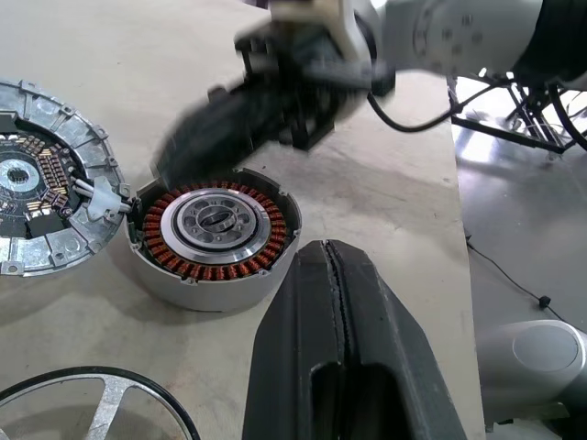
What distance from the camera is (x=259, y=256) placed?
0.155 meters

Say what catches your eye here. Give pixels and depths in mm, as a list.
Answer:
- housing (213, 234): 156 mm

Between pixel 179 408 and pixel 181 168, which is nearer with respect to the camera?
pixel 179 408

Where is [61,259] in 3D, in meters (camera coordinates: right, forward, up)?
(-0.079, 0.124, -0.013)

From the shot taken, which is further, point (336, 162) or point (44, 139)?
point (336, 162)

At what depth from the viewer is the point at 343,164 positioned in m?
0.256

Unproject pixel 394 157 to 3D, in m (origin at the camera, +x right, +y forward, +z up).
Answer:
(0.076, 0.271, 0.049)

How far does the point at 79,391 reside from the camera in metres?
0.128

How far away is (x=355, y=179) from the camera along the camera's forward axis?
24.8 cm

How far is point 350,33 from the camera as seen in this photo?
16.5cm

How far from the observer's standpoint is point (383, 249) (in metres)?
0.208

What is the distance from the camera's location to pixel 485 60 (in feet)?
0.683

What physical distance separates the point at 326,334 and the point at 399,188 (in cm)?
20.3

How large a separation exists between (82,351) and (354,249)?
4.31 inches

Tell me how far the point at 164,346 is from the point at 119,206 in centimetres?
5.8

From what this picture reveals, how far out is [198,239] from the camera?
0.499ft

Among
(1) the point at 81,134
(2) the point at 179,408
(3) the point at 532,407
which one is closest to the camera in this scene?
(2) the point at 179,408

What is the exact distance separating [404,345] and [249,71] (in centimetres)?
15.6
